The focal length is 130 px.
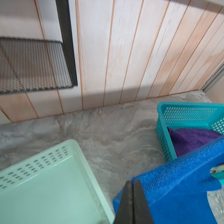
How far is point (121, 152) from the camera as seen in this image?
1.342ft

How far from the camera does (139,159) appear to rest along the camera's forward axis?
404 millimetres

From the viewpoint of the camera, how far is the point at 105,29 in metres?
0.306

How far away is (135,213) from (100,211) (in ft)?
1.056

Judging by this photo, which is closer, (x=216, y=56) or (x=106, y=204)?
(x=106, y=204)

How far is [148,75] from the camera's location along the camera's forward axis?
46.8 cm

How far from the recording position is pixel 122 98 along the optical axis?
51.7 cm

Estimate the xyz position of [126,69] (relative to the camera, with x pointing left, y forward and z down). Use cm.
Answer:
(-5.2, 41.5, -12.9)

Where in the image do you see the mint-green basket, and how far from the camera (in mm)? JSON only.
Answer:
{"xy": [35, 174], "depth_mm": 349}

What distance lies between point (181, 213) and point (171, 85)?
46.9cm

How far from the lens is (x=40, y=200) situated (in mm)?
324

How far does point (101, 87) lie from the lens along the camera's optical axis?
0.438 metres

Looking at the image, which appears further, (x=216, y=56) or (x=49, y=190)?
(x=216, y=56)

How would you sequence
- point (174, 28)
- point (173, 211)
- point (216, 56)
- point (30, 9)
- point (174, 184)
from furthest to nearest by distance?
1. point (216, 56)
2. point (174, 28)
3. point (173, 211)
4. point (30, 9)
5. point (174, 184)

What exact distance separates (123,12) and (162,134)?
1.124 feet

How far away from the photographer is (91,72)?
38.3 centimetres

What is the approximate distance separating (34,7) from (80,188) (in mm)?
375

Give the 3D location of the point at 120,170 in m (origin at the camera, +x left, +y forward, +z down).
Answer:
(-0.028, 0.379, 0.168)
